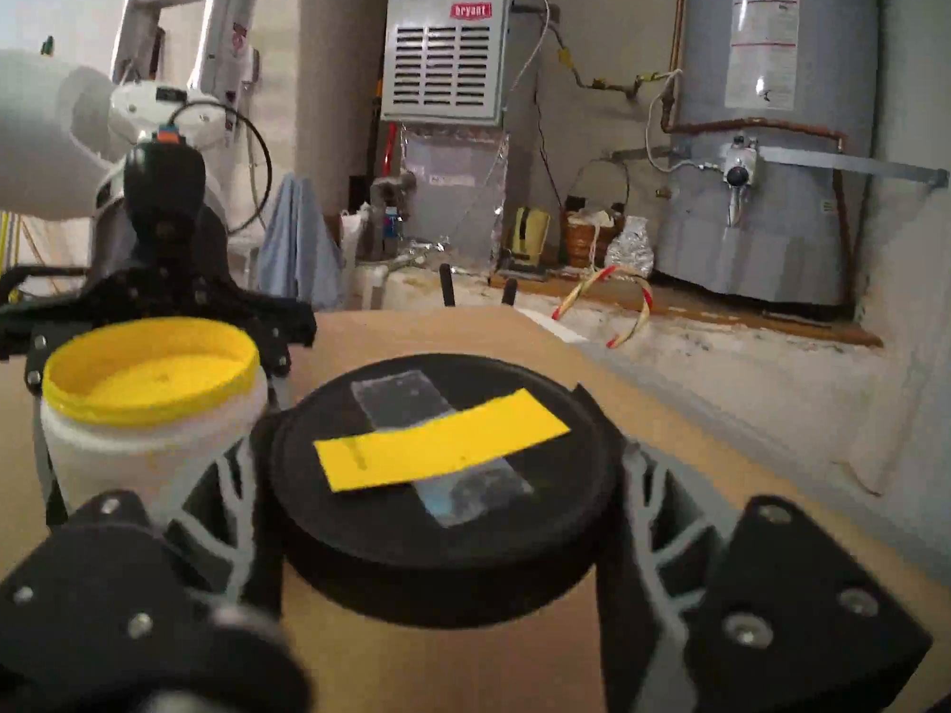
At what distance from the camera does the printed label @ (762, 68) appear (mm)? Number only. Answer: 1119
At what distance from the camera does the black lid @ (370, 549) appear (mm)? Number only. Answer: 70
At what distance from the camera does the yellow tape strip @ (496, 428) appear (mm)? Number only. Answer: 96
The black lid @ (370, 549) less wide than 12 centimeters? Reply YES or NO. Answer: YES
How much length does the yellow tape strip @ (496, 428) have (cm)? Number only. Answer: 5.0
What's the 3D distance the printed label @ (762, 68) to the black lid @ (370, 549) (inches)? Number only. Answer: 60.5
